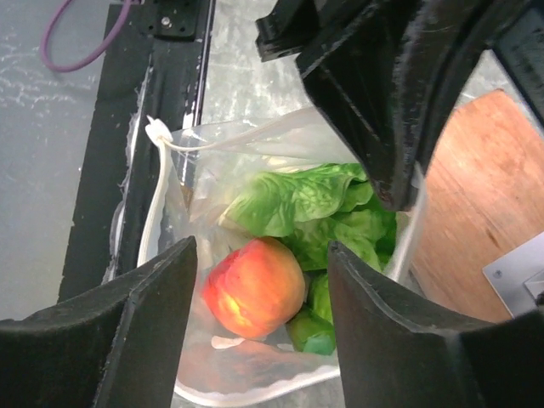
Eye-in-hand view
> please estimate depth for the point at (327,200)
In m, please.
approximately 0.254m
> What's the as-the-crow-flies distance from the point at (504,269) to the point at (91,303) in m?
approximately 0.420m
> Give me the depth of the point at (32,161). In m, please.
approximately 0.417m
